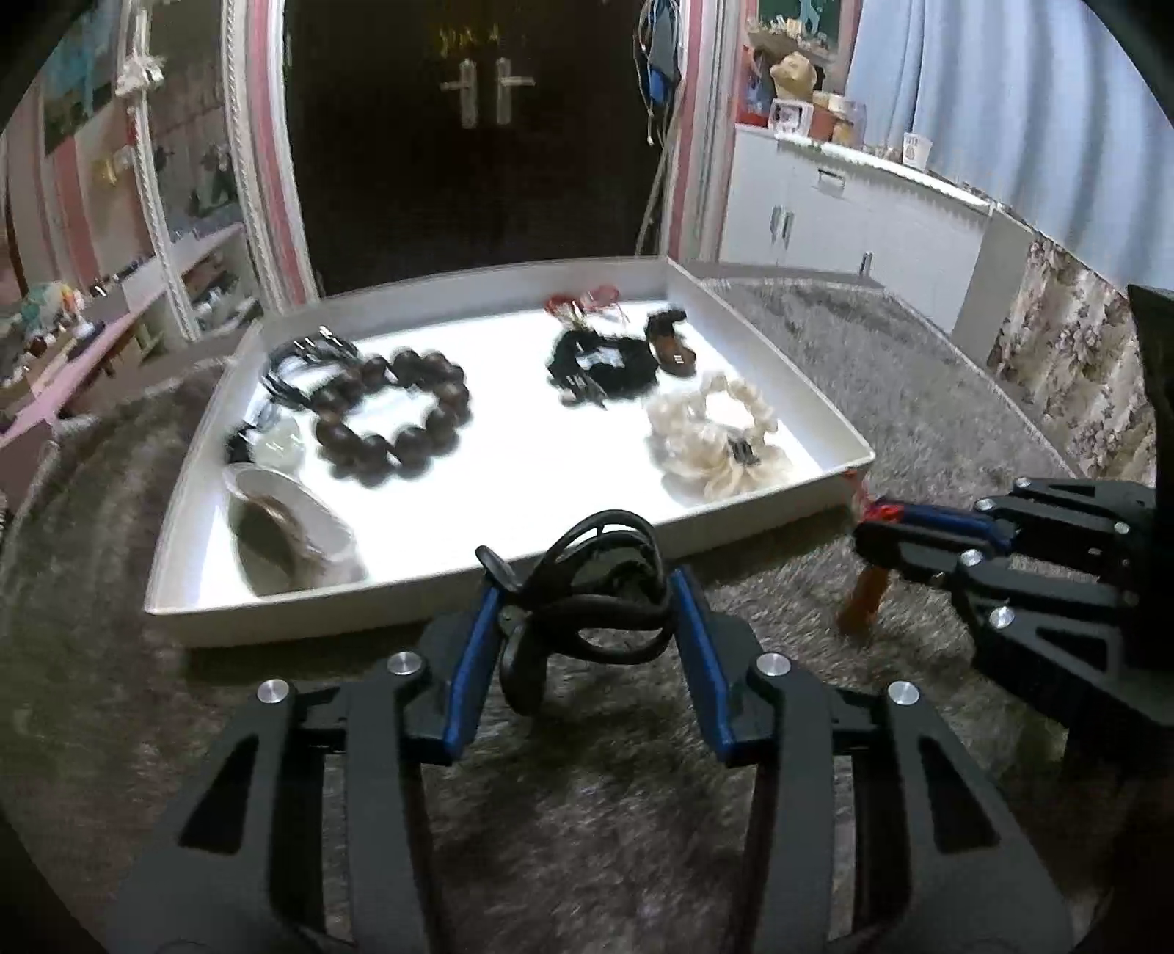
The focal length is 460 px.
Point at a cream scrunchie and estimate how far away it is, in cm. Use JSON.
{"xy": [723, 459], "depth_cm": 20.3}
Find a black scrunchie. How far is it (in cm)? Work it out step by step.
Position in the image: (596, 365)
Edge pixels: (551, 359), (656, 376)
Apparent span = sqrt((656 - 551)**2 + (376 - 359)**2) = 106 px
Actual span ~ 6.3 cm
Depth = focal length * actual span / apparent span = 460 * 6.3 / 106 = 27.3 cm
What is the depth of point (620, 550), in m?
0.110
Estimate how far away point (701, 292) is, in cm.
30.7
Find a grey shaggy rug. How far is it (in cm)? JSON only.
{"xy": [588, 826], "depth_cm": 11.1}
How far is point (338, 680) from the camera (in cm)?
13.7
